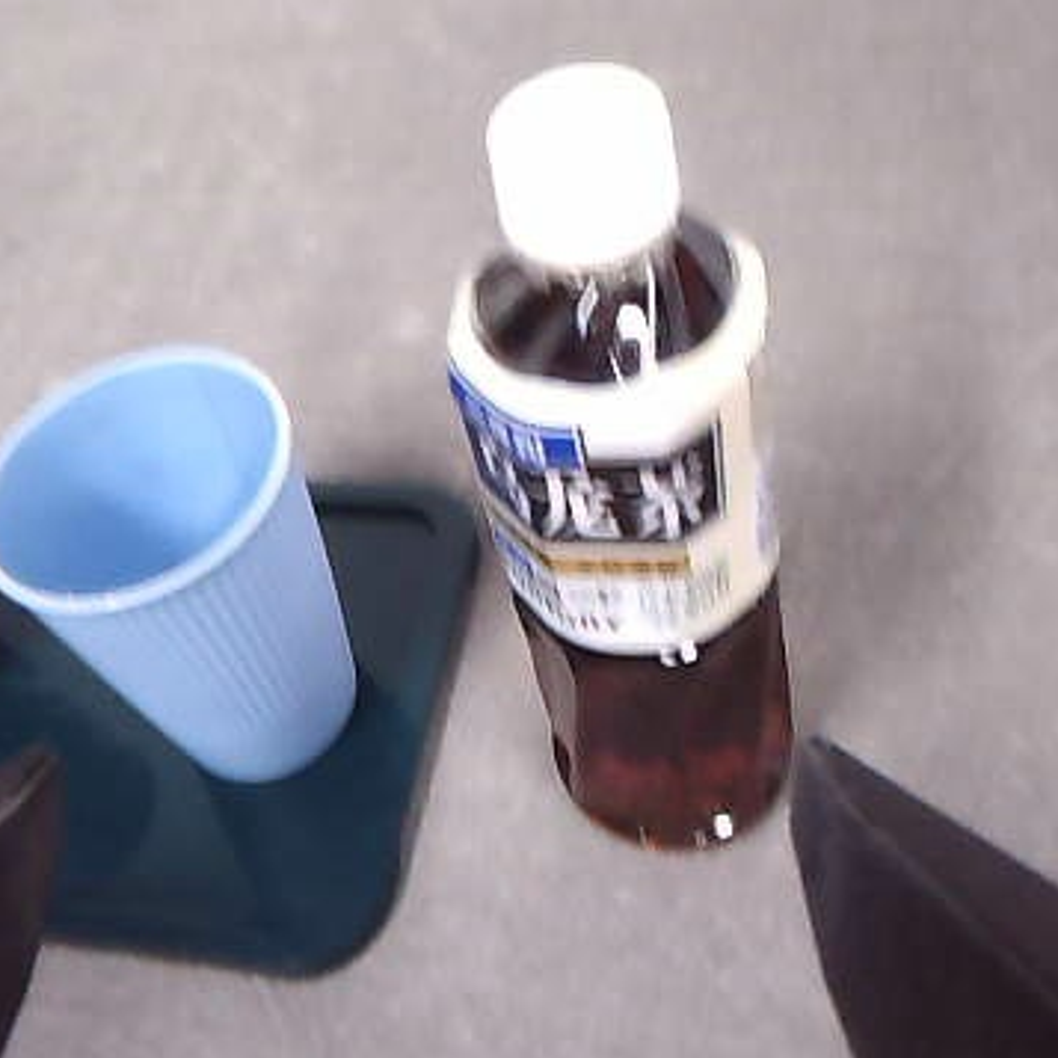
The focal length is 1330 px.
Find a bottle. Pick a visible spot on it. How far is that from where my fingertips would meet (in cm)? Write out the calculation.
Where the fingertips would meet: at (434, 787), depth: about 12.3 cm
Bottle: at (609, 339), depth: about 22.8 cm
Ahead = object depth - fingertip depth = 22.8 - 12.3 = 10.5 cm
Right of the fingertips: about 3.1 cm
Down from the fingertips: about -5.1 cm
Distance = sqrt(ahead^2 + right^2 + down^2) = sqrt(10.5^2 + 3.1^2 + (-5.1)^2) = 12.1 cm
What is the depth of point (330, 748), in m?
0.387
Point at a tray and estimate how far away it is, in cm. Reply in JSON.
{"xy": [185, 863], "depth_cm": 37.4}
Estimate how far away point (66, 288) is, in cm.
56.0
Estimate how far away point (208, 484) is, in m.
0.378
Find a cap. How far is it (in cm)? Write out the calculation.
Position in the image: (582, 143)
Opposite edges: (568, 68), (599, 264)
Size in pixels = sqrt((599 - 568)^2 + (264 - 68)^2) = 198 px
Physical size: about 3.4 cm
Depth = focal length * physical size / size in pixels = 1330 * 3.4 / 198 = 22.8 cm
